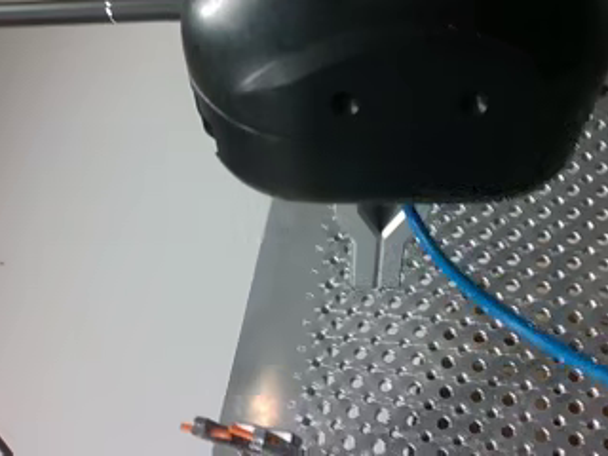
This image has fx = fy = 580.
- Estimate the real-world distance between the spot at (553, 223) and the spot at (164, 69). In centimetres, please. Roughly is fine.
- 41 centimetres
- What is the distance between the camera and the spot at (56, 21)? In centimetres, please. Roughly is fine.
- 70 centimetres
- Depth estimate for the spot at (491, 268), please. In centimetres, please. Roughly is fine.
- 41 centimetres
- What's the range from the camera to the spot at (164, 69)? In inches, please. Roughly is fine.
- 24 inches
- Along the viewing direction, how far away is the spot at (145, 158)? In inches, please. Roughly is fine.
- 21 inches
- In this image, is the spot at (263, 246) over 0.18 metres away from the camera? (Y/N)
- Y
